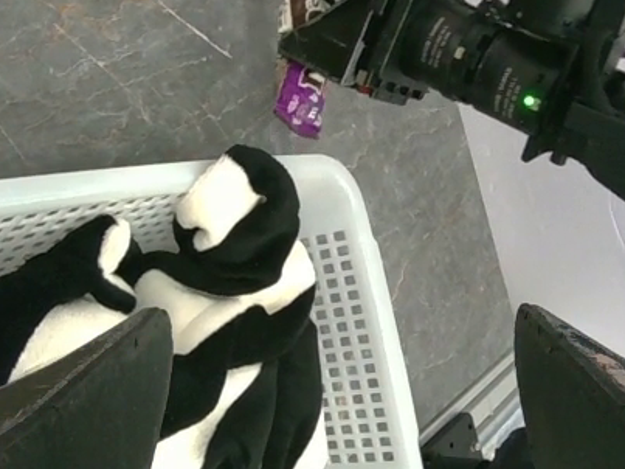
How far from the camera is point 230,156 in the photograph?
355 millimetres

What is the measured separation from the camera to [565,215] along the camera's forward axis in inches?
30.71

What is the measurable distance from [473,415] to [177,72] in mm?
466

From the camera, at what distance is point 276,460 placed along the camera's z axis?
41.2 centimetres

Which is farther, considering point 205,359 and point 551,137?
point 551,137

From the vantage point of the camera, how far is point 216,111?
513 mm

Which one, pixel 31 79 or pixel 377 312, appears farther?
pixel 377 312

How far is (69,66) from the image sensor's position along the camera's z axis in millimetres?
431

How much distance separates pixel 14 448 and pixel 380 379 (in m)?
0.390

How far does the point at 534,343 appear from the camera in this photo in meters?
0.129

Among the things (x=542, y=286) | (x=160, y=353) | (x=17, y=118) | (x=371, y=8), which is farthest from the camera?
(x=542, y=286)

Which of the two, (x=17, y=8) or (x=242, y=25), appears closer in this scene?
(x=17, y=8)

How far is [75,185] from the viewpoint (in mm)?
304

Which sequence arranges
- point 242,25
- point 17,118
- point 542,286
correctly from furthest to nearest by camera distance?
point 542,286
point 242,25
point 17,118

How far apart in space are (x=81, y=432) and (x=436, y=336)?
611 millimetres

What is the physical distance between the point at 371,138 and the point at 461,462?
1.026 ft

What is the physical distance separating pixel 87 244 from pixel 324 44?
0.228m

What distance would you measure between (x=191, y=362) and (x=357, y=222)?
0.524ft

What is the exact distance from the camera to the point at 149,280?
37.6 centimetres

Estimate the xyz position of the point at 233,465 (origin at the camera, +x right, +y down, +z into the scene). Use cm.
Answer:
(-4.2, 12.4, 36.2)

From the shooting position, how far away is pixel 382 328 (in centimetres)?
45.3

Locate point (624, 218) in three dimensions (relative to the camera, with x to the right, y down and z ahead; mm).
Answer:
(354, -19, 740)

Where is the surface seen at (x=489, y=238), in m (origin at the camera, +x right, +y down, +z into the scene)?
(0.214, 0.005, 0.800)
